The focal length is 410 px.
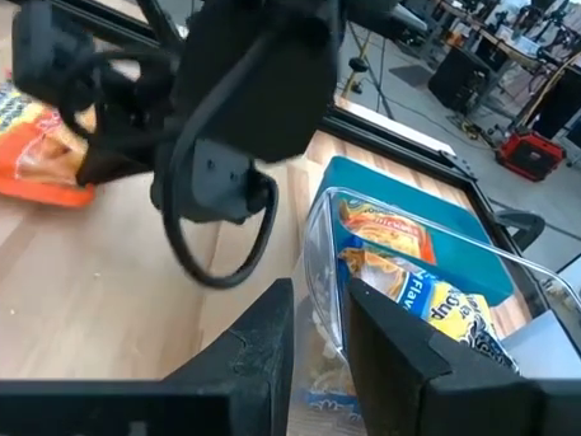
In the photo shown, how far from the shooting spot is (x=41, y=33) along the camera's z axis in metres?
0.20

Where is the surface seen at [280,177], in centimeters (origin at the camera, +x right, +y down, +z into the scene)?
(-1.2, -4.7, 48.1)

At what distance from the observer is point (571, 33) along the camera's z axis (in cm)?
361.5

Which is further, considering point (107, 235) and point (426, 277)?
point (107, 235)

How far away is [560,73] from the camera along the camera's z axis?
3.65 m

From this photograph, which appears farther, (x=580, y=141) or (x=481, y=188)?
(x=580, y=141)

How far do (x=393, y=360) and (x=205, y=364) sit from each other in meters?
0.03

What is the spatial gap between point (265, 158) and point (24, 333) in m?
0.18

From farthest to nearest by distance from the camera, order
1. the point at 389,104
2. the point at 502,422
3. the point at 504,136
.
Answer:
the point at 504,136 → the point at 389,104 → the point at 502,422

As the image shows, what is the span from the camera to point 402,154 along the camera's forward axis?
65.5 centimetres

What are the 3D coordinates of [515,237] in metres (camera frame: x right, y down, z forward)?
(0.340, 0.029, 0.625)

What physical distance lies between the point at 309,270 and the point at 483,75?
174.11 inches

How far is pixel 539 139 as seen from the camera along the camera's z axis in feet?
11.65

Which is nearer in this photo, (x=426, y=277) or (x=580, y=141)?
(x=426, y=277)

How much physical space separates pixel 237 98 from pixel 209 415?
14.0 cm

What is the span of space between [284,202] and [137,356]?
0.24 m

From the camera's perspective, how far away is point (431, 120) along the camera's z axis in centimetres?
371.9

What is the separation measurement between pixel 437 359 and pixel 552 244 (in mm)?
3260

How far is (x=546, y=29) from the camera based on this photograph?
3.88m

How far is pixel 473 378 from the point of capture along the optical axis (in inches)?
2.26

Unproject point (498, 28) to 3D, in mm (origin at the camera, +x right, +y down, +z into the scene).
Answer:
(2124, -1929, 4222)

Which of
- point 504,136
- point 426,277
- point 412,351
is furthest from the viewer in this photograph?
point 504,136

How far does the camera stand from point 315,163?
1.795 ft
